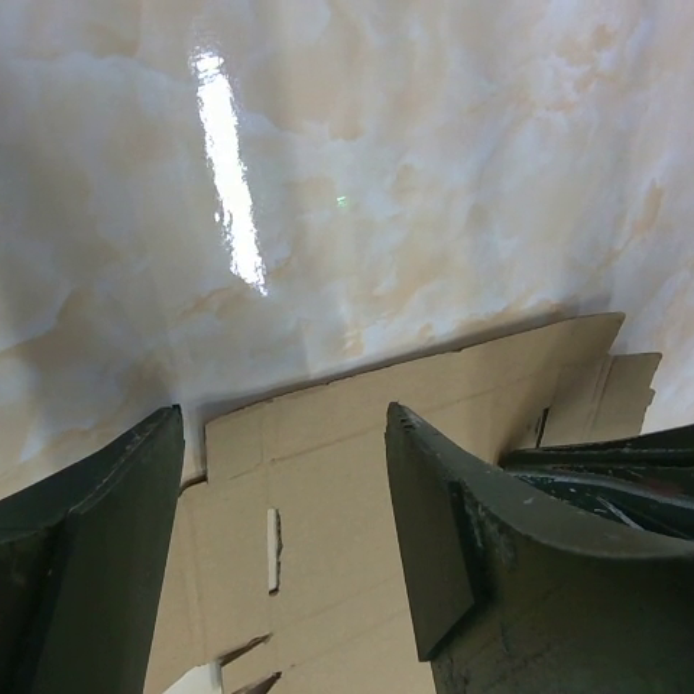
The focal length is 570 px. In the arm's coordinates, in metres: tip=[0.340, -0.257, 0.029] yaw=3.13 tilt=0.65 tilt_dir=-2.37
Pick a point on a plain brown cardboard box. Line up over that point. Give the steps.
Plain brown cardboard box: at (297, 454)
Going straight down, the gripper lands at: (256, 395)
Offset right in the picture ≈ 0.013 m
Offset up in the picture ≈ -0.026 m
Picture right, in the arm's axes = (cos(yaw), sin(yaw)) = (cos(3.13), sin(3.13)) = (-1.000, 0.012)
Picture up, in the arm's axes = (-sin(yaw), cos(yaw)) = (-0.012, -1.000)
Move = offset right · picture right + offset up · picture up = 0.013 · (-1.000, 0.012) + (-0.026) · (-0.012, -1.000) = (-0.013, 0.026) m
Target = tip + move = (0.340, -0.257) + (-0.013, 0.026) = (0.327, -0.231) m
Distance to move = √((-0.013)² + 0.026²) = 0.029 m
Lined up already (within 0.02 m)? 0.029 ≥ 0.02, so no
